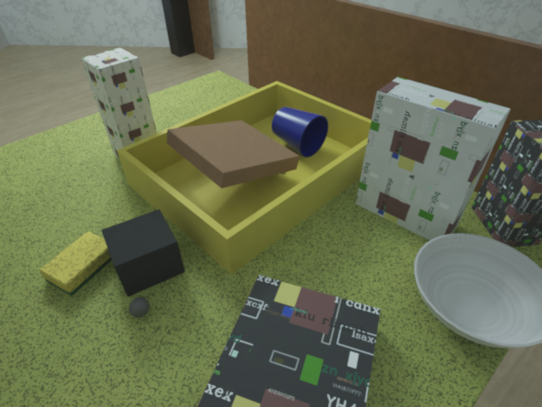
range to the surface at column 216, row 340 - 47 centimetres
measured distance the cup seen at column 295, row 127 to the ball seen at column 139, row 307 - 42 centimetres
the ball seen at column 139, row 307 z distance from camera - 48 centimetres
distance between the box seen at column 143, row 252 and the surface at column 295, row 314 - 21 centimetres
